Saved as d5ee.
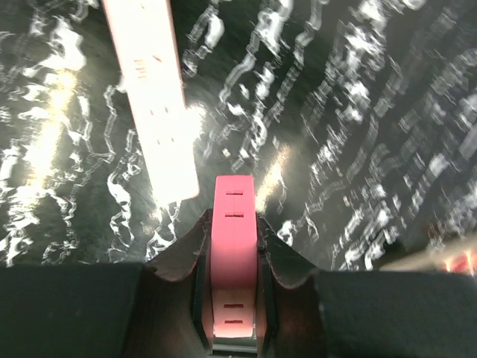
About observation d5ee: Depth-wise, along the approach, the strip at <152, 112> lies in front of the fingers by 12.5 cm.
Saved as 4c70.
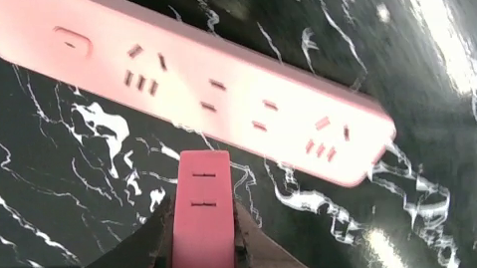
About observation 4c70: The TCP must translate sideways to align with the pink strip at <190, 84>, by 0.9 cm left.
